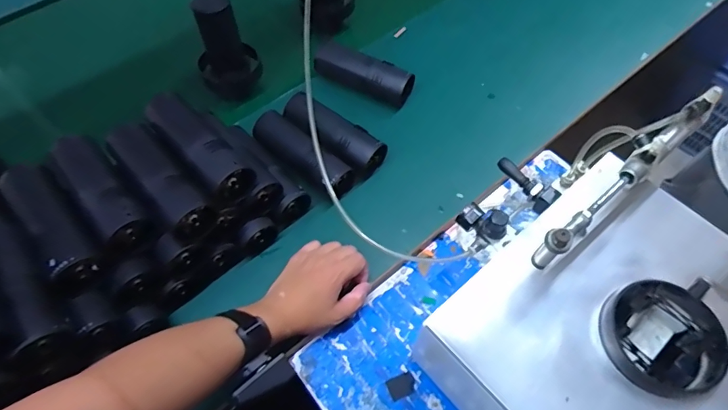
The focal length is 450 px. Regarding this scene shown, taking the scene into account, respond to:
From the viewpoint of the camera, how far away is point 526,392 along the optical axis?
1.318ft

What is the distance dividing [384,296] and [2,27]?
34.11 inches

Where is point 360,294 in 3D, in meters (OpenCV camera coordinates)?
(-0.005, 0.112, 0.568)

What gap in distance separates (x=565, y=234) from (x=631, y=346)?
152 mm

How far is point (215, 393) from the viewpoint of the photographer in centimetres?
51.1

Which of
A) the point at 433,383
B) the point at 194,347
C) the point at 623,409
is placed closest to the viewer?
the point at 623,409

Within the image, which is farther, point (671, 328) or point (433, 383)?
point (433, 383)

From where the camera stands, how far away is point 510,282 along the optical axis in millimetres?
453

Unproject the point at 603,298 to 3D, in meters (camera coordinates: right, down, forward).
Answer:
(0.233, 0.091, 0.440)

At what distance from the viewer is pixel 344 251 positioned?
1.881 feet

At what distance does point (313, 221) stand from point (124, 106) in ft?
1.428

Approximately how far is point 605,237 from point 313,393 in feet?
1.228

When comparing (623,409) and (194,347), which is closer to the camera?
(623,409)

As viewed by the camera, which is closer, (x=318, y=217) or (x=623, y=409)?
(x=623, y=409)

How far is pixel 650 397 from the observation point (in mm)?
391

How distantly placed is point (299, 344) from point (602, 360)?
0.332 metres

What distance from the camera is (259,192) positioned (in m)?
0.554

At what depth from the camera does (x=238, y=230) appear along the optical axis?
1.872 feet

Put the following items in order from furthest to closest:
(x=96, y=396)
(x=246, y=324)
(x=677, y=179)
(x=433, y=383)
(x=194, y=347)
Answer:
(x=677, y=179)
(x=433, y=383)
(x=246, y=324)
(x=194, y=347)
(x=96, y=396)

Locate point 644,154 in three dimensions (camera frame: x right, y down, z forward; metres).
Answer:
(0.269, -0.048, 0.436)

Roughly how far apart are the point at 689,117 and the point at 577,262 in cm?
18.9

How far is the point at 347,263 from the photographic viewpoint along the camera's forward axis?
0.555 meters

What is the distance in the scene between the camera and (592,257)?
45.9 centimetres
